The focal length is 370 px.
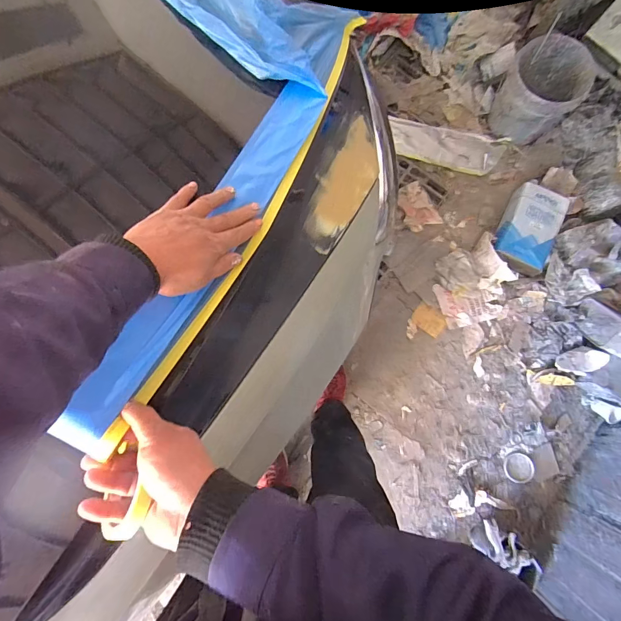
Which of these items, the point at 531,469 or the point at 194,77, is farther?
the point at 194,77

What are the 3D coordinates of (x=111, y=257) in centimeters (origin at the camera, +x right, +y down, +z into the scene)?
(-17.8, -4.8, 33.4)

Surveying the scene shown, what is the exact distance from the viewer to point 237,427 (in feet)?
1.730

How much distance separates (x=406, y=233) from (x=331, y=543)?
1255 mm

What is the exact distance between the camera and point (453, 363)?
1.355 meters

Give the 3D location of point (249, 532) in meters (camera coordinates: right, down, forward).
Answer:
(-0.049, 0.180, 0.301)

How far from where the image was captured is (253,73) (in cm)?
58.7

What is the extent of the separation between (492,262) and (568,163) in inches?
19.54

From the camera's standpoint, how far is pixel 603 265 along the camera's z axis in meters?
1.267

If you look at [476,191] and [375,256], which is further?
[476,191]

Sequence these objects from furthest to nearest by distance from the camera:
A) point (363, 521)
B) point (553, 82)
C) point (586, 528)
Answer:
1. point (553, 82)
2. point (586, 528)
3. point (363, 521)

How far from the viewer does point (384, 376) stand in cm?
133.9

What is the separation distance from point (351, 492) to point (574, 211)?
133.3cm

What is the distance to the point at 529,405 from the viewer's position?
132.5 cm

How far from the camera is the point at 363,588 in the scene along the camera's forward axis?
0.858ft

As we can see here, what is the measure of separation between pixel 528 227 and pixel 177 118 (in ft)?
4.189

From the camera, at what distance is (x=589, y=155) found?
137.5 centimetres

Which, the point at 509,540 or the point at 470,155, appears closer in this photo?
the point at 509,540

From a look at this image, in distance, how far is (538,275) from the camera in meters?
1.352

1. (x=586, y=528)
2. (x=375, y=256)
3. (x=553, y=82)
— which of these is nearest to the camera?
(x=375, y=256)

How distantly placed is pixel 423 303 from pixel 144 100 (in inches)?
60.05

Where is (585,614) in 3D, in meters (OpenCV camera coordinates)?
(0.709, 0.784, 0.960)

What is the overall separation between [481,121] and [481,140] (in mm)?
86
